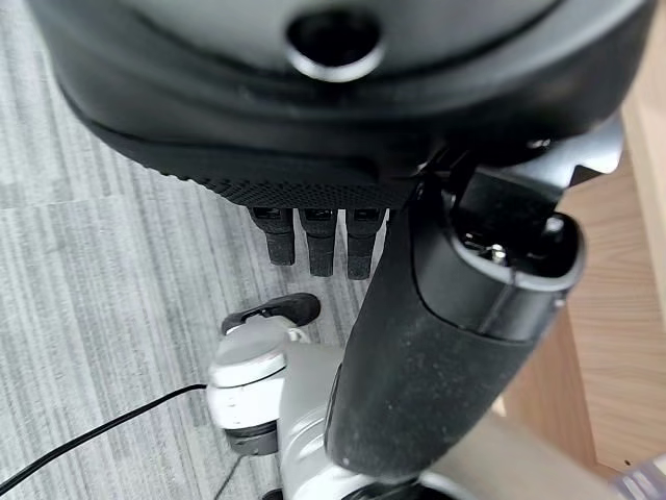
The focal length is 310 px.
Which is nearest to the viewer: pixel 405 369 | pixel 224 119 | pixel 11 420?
pixel 224 119

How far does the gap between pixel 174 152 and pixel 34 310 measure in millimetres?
668

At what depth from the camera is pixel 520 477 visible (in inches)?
4.20

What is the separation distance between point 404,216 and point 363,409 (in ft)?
0.18

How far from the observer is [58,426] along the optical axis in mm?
519

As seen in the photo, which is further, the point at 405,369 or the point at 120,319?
the point at 120,319

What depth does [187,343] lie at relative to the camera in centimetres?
57.9

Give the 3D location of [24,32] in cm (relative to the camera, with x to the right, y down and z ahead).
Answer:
(-54.6, -38.7, 51.5)

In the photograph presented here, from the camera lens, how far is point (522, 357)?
0.07 m

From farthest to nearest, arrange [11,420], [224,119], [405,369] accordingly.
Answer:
[11,420] → [405,369] → [224,119]

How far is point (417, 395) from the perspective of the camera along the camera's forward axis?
76 millimetres

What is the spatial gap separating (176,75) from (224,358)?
0.28 metres

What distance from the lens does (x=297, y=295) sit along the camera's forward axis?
24.28 inches

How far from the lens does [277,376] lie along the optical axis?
0.881 feet

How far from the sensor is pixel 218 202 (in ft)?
1.96

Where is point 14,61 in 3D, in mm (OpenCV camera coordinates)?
(-557, -333, 511)

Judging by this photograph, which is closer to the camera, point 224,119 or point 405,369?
point 224,119

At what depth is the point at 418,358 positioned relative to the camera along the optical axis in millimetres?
70

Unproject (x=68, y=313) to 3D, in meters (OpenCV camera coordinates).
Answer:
(-0.467, 0.086, 0.529)

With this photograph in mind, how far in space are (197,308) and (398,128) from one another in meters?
0.61

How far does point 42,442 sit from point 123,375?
15.6 centimetres

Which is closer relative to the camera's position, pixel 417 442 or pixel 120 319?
pixel 417 442

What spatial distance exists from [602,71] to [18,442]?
0.80 metres
